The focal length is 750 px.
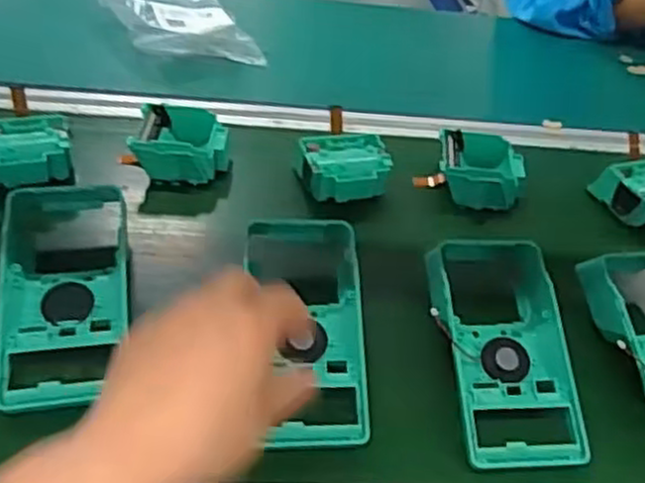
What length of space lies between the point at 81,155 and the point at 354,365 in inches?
13.96

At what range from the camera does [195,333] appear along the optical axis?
0.309 metres

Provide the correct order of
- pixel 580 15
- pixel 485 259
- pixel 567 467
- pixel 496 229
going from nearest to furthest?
pixel 567 467
pixel 485 259
pixel 496 229
pixel 580 15

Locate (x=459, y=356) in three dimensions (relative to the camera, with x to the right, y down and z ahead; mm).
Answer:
(94, 79, 504)

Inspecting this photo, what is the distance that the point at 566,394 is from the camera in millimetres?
493

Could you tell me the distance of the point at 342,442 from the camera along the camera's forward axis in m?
0.468

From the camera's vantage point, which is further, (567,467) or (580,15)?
(580,15)

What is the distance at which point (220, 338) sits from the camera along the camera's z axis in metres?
0.306

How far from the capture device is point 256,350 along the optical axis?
0.304m

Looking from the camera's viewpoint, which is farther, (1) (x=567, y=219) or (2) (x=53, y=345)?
(1) (x=567, y=219)

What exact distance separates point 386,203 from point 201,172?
16.9 cm

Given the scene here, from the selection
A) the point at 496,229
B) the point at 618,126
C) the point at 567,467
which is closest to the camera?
the point at 567,467

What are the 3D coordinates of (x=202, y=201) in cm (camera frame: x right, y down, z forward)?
(-10.6, -3.6, 68.1)

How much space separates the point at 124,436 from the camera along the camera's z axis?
0.892ft

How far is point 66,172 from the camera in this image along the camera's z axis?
2.193 ft

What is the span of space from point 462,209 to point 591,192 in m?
0.136

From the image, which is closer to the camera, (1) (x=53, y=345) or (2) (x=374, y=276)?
(1) (x=53, y=345)

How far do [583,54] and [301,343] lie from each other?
68.4cm

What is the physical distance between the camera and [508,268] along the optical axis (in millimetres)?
592

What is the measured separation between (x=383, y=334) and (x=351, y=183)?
153 millimetres

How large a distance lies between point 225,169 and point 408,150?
18.1 centimetres

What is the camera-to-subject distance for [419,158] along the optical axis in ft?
2.387

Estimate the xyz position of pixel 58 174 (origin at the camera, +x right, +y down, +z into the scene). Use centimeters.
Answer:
(-22.5, -5.7, 66.1)
